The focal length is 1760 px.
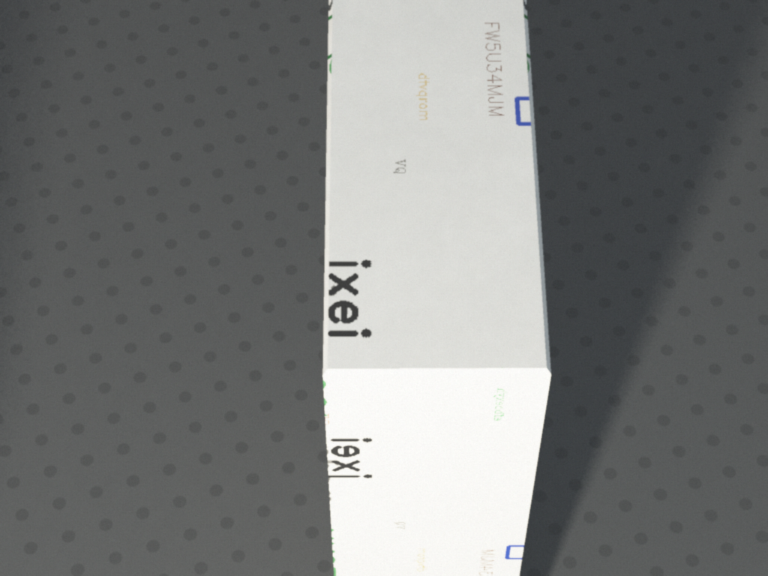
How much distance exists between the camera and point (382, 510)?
36.3cm

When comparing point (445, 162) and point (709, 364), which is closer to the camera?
point (445, 162)

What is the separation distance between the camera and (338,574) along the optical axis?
39.0 cm

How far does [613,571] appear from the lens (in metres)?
0.477

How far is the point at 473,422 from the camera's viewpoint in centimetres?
33.2

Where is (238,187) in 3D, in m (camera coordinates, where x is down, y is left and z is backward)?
(-0.031, 0.045, -0.547)

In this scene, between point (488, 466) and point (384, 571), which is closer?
point (488, 466)

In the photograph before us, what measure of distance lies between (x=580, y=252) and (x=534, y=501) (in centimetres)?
8.5

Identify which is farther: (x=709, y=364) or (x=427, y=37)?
(x=709, y=364)

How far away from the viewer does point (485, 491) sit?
356 millimetres

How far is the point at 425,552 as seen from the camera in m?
0.381

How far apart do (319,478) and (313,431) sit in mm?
15

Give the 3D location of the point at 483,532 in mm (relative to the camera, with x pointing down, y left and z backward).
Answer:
(52, -21, -372)

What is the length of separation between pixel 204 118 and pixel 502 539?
0.757 feet

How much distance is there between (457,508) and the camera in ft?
1.189

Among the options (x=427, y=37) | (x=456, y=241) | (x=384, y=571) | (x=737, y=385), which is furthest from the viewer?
(x=737, y=385)

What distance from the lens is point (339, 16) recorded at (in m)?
0.362

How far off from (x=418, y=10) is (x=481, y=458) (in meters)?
0.093

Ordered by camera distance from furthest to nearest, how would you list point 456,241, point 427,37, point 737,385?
point 737,385, point 427,37, point 456,241

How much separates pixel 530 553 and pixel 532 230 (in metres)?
0.169

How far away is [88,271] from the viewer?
0.530 m

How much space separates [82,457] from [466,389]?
0.203 m

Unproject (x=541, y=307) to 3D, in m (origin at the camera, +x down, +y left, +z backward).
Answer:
(0.004, -0.029, -0.324)
